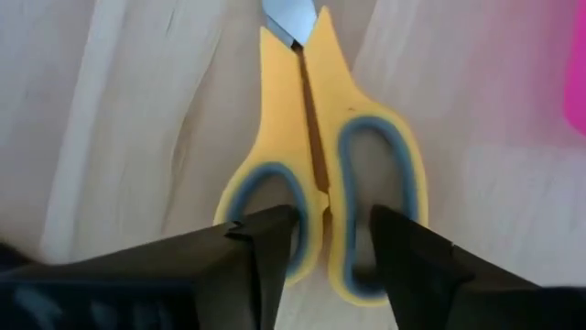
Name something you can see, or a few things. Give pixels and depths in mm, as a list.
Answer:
- yellow-handled scissors (316, 128): 94 mm

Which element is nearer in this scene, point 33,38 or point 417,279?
point 417,279

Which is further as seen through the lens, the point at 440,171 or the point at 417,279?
the point at 440,171

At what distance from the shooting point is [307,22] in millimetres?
90

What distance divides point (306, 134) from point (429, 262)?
0.164ft

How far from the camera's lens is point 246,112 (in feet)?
0.31

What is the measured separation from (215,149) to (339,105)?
4.2 cm

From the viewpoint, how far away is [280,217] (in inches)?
3.47

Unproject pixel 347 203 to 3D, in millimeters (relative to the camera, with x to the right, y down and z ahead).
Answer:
(17, 12, 96)

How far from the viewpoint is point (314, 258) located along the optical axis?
0.325ft

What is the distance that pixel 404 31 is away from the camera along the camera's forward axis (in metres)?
0.09

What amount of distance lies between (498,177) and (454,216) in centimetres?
1.9

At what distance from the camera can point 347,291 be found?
0.10 m

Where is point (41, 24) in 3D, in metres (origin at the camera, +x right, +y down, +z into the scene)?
(-0.081, -0.046, 0.094)

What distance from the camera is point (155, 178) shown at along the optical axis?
10.0 centimetres

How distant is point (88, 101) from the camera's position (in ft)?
0.32

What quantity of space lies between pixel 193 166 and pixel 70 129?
0.144 ft
